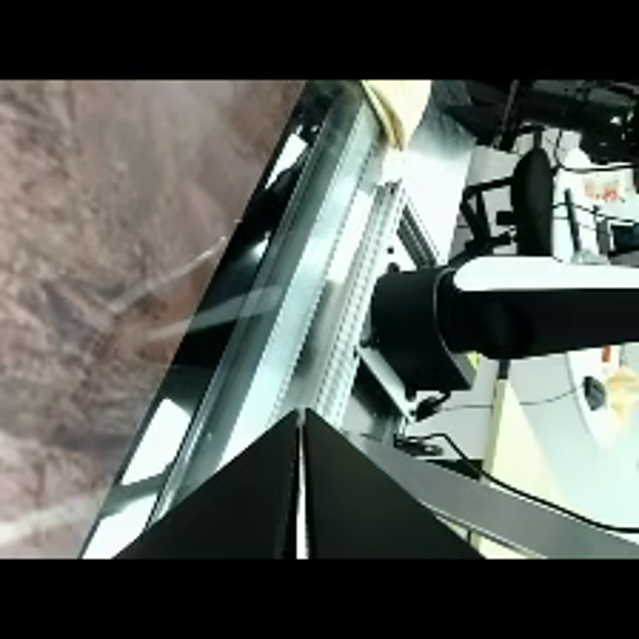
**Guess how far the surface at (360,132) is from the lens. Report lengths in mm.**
Around 755 mm.

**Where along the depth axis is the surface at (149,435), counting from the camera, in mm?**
473 mm from the camera.

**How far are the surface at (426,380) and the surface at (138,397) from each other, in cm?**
Around 36.2 cm, point to point.

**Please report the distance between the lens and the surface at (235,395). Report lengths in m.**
The depth is 0.552 m.

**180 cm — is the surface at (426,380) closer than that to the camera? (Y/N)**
Y

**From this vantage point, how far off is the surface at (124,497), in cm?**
The depth is 45.0 cm.

